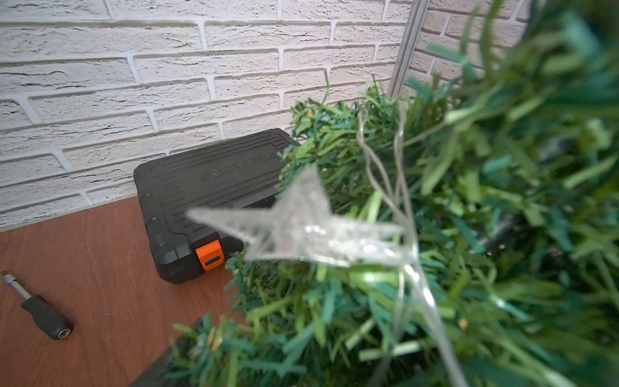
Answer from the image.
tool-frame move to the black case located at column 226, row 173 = left by 0.165 m, then down by 0.074 m, then forward by 0.371 m
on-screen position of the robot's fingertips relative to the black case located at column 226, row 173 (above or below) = below
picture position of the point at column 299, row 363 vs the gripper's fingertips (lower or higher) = lower
